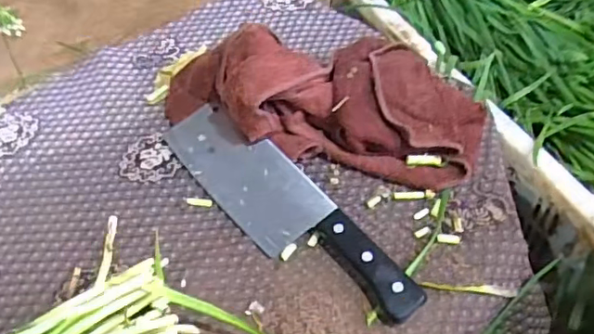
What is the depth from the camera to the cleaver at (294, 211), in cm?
45.4
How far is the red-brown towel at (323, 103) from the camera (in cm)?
49.7
